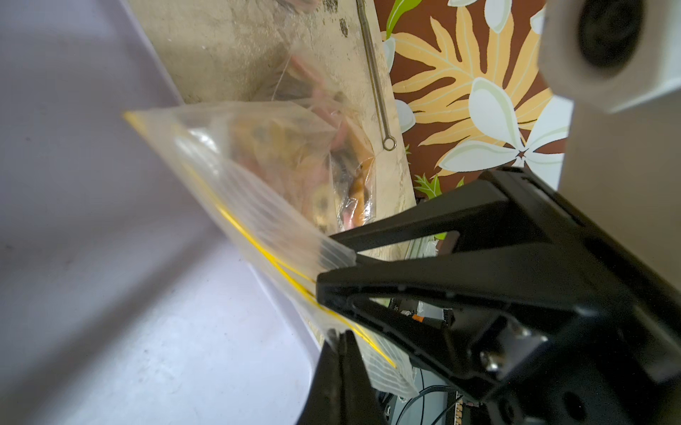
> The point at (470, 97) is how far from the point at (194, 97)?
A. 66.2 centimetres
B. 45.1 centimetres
B
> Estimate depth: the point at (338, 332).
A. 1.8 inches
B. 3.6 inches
B
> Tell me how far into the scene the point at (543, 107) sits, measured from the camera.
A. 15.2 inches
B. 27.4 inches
A
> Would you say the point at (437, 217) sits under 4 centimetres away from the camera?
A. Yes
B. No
B
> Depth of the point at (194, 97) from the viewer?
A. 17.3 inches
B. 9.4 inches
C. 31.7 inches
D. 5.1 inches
D
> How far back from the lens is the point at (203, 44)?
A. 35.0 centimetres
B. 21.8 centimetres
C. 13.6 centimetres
C
